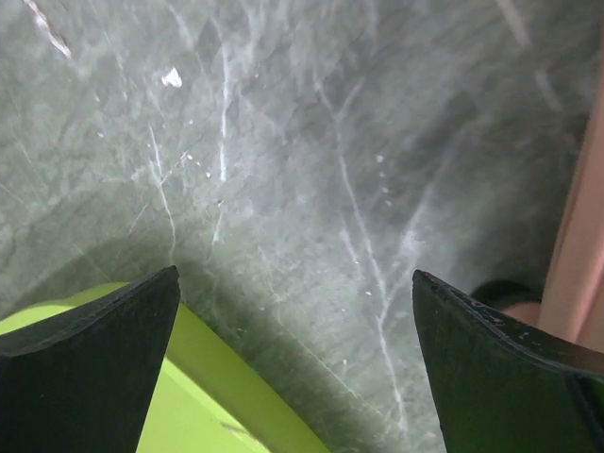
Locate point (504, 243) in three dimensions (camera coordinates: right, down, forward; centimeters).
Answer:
(13.3, 1.1, 26.4)

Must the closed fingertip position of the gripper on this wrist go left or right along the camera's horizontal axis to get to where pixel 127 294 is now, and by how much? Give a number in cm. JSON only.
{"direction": "left", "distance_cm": 4.5}

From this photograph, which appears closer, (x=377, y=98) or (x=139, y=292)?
(x=139, y=292)

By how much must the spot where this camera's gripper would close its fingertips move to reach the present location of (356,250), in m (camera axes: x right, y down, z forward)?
(0.040, -0.002, 0.128)

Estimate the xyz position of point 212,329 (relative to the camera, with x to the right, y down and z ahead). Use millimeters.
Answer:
(-68, 79, 312)

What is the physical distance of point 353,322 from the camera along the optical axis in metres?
0.298

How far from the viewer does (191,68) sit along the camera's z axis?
24.7 cm

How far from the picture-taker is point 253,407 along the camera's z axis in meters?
0.267

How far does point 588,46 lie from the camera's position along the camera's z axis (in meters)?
0.220

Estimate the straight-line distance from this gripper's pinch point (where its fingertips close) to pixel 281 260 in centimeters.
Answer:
13.7

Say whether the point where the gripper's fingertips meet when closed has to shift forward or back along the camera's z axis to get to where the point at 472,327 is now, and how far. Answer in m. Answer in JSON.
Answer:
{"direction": "back", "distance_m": 0.056}

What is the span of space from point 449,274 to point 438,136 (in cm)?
9.4

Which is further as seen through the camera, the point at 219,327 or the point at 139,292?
the point at 219,327

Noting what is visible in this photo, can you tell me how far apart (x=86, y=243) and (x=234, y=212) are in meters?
0.115

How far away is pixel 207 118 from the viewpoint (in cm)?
25.6

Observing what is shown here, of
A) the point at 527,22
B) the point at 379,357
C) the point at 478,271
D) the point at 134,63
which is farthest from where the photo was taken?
the point at 379,357

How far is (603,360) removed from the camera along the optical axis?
7.0 cm

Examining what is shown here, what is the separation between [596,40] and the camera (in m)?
0.218

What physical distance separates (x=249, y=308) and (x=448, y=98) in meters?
0.196

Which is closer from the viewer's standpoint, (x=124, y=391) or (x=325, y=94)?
(x=124, y=391)

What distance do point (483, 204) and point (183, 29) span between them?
8.34 inches

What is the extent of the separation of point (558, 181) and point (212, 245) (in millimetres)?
228

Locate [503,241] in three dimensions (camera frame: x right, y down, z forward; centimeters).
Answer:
(13.3, 1.0, 26.4)

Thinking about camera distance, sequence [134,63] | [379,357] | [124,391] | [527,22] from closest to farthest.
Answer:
1. [124,391]
2. [527,22]
3. [134,63]
4. [379,357]

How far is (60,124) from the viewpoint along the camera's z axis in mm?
268

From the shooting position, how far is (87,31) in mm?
246
